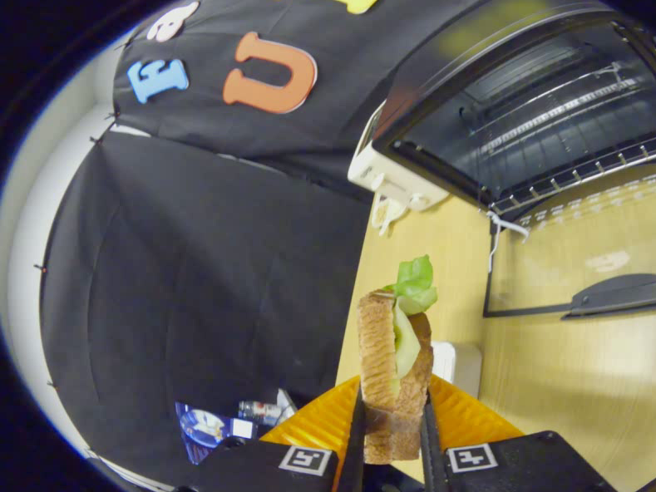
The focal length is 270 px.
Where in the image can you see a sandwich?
(395, 366)

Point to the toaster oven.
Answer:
(544,108)

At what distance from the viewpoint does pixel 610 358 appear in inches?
3.60

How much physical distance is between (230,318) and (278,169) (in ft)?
1.891

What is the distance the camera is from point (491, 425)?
60 mm

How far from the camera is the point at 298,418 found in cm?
8.4

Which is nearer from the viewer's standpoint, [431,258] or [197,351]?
[431,258]

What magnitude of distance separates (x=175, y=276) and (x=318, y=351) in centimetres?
58.4

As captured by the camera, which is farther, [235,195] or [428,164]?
[235,195]

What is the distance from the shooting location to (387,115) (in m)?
0.211

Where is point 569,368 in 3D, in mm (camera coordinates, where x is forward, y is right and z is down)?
(125, 187, 112)

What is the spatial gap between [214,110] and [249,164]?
0.269m

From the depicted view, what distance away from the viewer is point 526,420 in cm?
13.4

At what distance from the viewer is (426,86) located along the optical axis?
155 mm

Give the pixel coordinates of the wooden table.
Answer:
[627,382]

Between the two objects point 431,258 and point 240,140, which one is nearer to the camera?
point 431,258

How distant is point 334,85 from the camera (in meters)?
0.537

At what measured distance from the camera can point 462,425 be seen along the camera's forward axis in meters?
0.066

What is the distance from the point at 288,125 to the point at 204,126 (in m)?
0.331

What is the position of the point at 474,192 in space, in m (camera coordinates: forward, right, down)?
(0.236, 0.143, -0.066)
